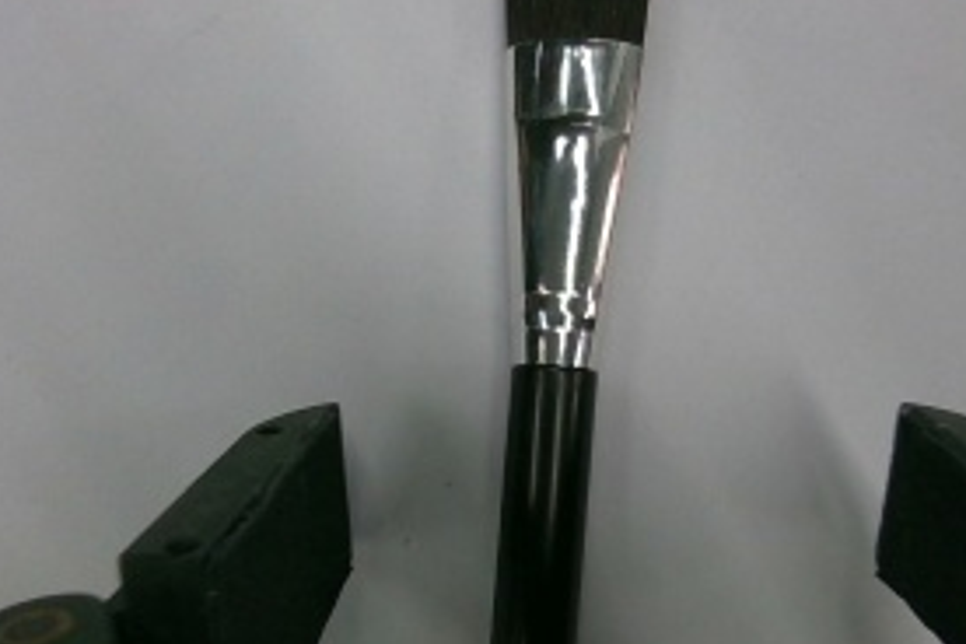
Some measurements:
At its longest, the metal ferrule measures roughly 4.4cm.
The width across the metal ferrule works out to 1.4cm.
Measured from the camera, the metal ferrule is 10.4cm away.
